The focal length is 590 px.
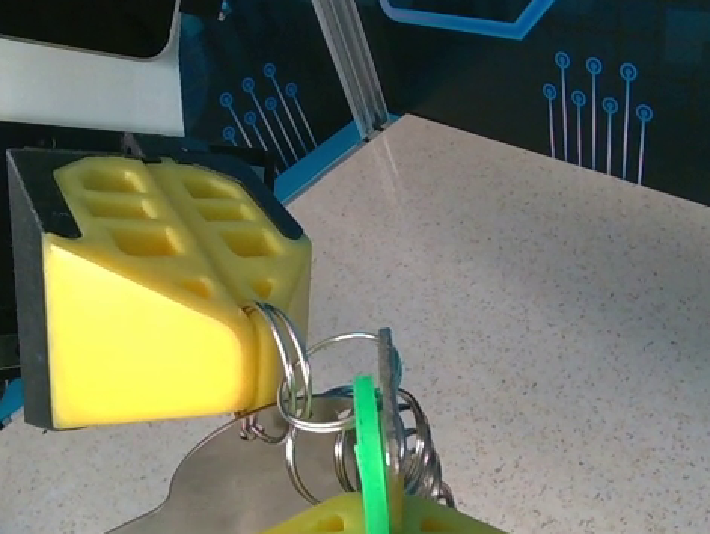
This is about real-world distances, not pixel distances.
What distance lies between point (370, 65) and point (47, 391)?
2.723ft

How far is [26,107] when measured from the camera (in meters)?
0.14

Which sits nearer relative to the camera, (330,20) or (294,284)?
(294,284)

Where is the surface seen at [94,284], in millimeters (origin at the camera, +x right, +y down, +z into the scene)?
(-41, 3, 95)

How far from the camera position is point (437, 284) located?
0.61 metres

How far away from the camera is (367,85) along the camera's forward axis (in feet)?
2.90

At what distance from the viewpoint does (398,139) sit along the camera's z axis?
2.735 feet

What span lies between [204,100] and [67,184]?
69.8 centimetres

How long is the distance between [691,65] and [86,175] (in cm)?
54.4

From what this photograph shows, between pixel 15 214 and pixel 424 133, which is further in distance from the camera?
pixel 424 133

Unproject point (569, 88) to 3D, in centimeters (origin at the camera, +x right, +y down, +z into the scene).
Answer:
(22.5, -18.7, 62.5)

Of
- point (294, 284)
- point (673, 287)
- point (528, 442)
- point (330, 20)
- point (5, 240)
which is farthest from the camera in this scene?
point (330, 20)

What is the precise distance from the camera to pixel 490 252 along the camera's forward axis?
62.3 cm

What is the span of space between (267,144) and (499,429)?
540 millimetres

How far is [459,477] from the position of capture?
0.46 metres

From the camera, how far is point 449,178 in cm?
73.4

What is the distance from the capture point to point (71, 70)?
14.6 centimetres
